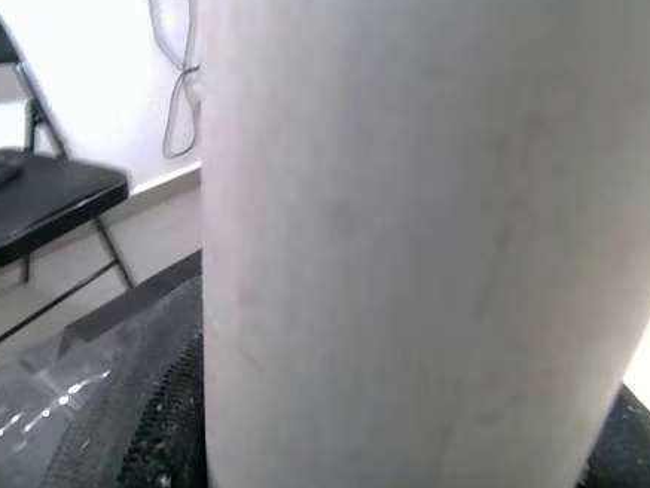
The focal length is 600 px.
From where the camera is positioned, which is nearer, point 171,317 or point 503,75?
point 503,75

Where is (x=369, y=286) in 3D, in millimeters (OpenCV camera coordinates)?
(4, 4, 53)

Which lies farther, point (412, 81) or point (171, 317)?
point (171, 317)

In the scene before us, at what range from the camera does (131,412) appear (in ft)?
0.199

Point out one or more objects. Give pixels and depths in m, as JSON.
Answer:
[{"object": "leg", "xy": [439, 214], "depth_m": 0.049}, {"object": "black folding chair", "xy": [37, 209], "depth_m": 0.943}]

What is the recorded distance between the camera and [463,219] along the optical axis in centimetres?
4.9

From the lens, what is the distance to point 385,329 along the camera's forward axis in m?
0.054

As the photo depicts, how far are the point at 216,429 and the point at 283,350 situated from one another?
0.041ft

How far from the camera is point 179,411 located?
0.202ft

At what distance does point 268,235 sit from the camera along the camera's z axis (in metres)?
0.054

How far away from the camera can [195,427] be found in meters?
0.062

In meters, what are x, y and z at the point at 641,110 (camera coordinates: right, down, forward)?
(0.023, -0.010, 0.045)

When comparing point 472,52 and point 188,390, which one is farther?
point 188,390

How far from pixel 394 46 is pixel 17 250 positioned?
0.980 meters

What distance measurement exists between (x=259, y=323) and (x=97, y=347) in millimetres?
252

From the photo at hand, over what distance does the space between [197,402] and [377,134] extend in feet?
0.114

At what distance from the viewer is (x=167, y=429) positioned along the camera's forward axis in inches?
2.37

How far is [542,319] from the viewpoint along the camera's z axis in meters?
0.054
